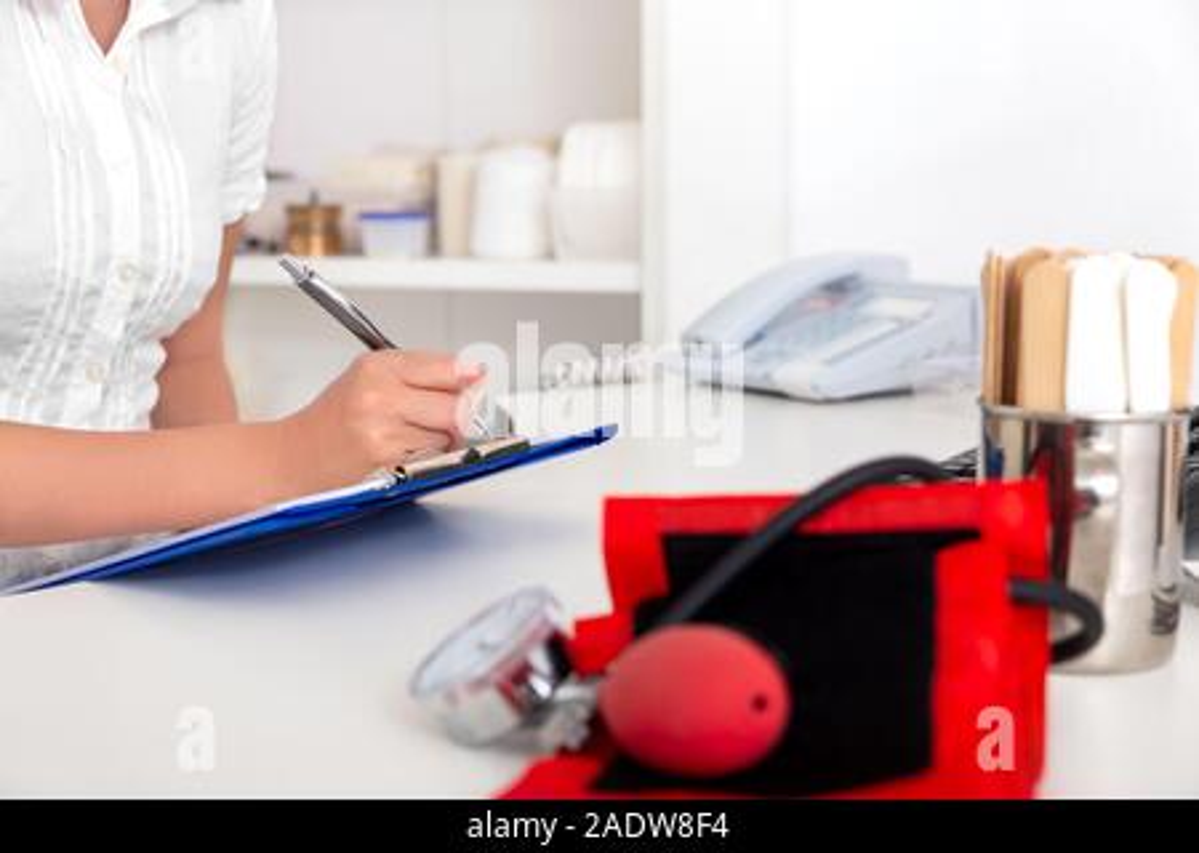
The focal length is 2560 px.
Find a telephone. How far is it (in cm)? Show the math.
Pixel: (835, 331)
Endpoints: (683, 339), (979, 321)
Span in the image = sqrt((979 - 683)**2 + (339 - 321)**2) = 297 px
Physical span ~ 19.2 cm
Depth = focal length * physical span / span in the image = 2560 * 19.2 / 297 = 165.5 cm
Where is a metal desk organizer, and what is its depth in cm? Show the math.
Pixel: (1107, 518)
Endpoints: (1067, 417), (1165, 662)
Span in the image = sqrt((1165 - 1067)**2 + (662 - 417)**2) = 264 px
Physical span ~ 9.2 cm
Depth = focal length * physical span / span in the image = 2560 * 9.2 / 264 = 89.2 cm
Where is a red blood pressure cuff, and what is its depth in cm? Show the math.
Pixel: (848, 638)
Endpoints: (571, 643), (1045, 638)
Span in the image = sqrt((1045 - 571)**2 + (643 - 638)**2) = 474 px
Physical span ~ 15.1 cm
Depth = focal length * physical span / span in the image = 2560 * 15.1 / 474 = 81.6 cm
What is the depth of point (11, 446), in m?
1.16
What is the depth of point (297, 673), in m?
0.91
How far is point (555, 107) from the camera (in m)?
2.29
